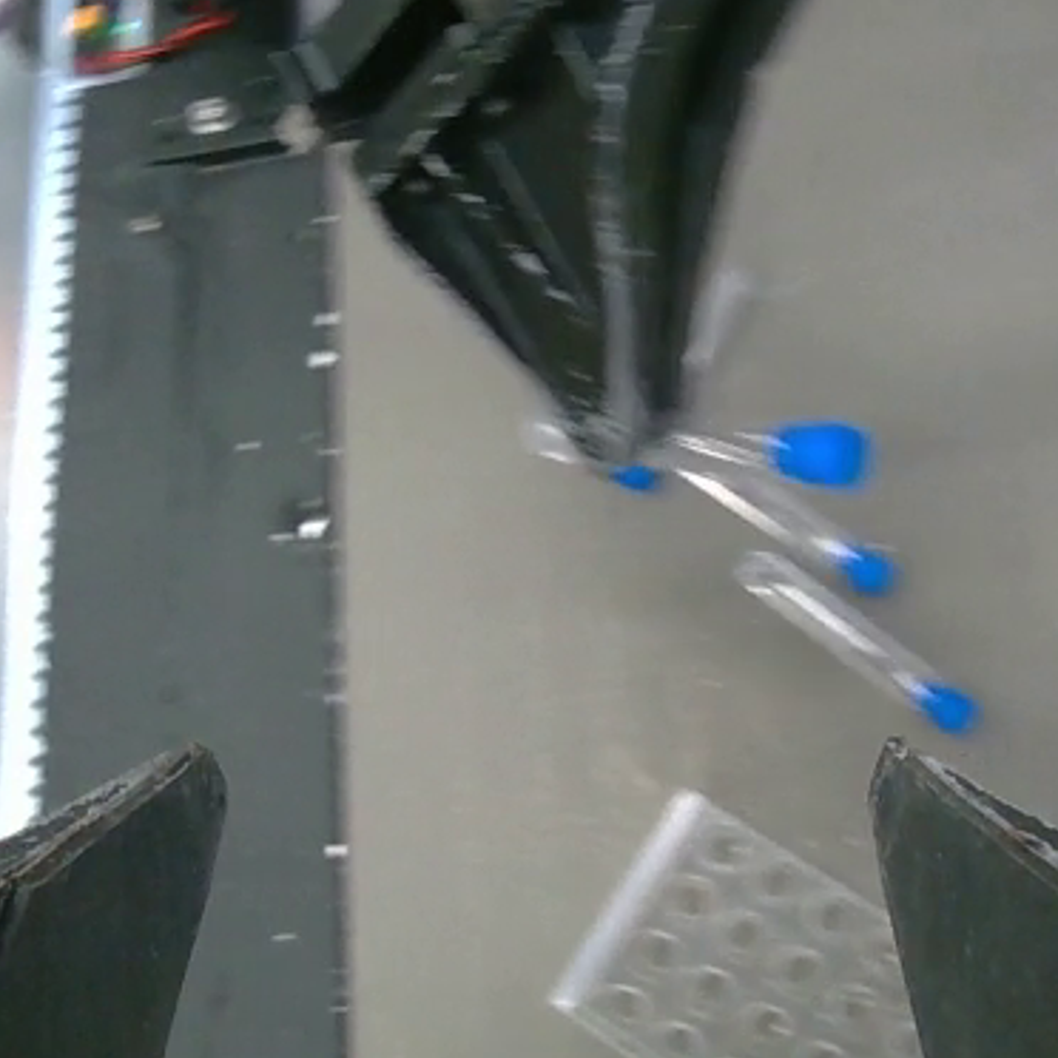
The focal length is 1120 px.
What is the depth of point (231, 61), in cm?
46.4
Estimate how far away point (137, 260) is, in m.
0.45
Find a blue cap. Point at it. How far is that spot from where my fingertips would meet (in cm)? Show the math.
Where the fingertips would meet: at (546, 781), depth ≈ 14.9 cm
Blue cap: at (811, 450), depth ≈ 22.0 cm
Ahead = object depth − fingertip depth = 22.0 − 14.9 = 7.1 cm
Right of the fingertips ≈ 5.1 cm
Down from the fingertips ≈ -5.5 cm
Straight-line distance = √(ahead² + right² + down²) = √(7.1² + 5.1² + (-5.5)²) = 10.3 cm
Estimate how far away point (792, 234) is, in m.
0.41
